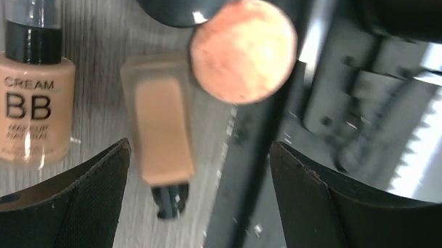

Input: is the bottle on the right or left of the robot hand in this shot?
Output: left
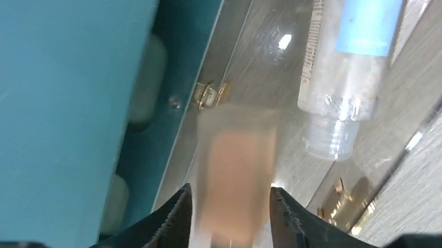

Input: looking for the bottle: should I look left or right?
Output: right
